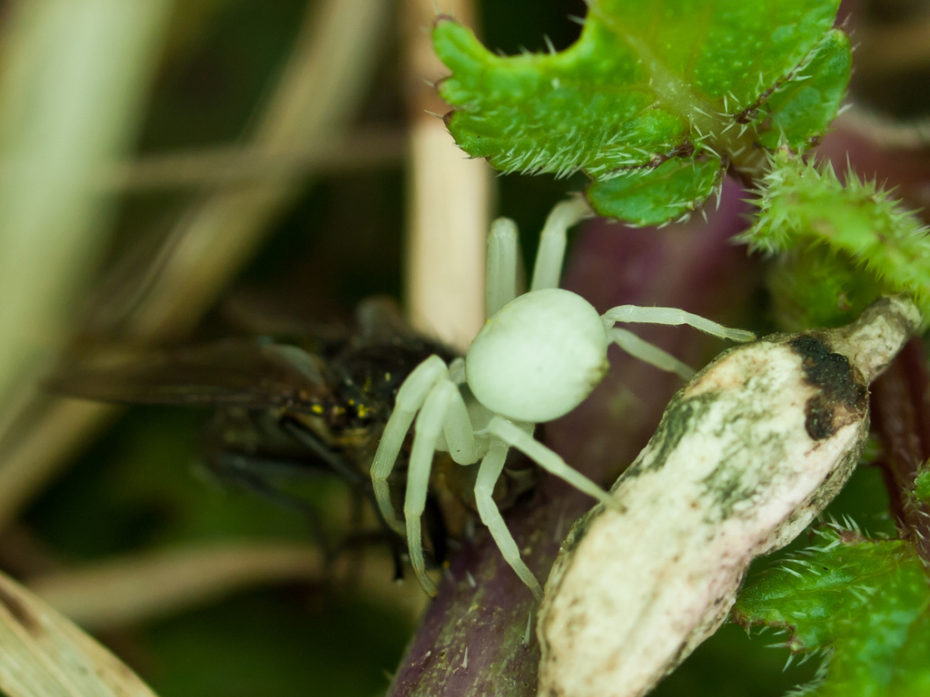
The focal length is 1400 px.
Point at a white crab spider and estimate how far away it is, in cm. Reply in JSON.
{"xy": [513, 383], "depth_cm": 3.5}
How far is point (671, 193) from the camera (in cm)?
3.6
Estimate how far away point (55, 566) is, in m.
0.052
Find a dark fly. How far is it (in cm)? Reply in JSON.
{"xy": [288, 407], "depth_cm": 4.0}
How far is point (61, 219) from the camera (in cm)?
5.5
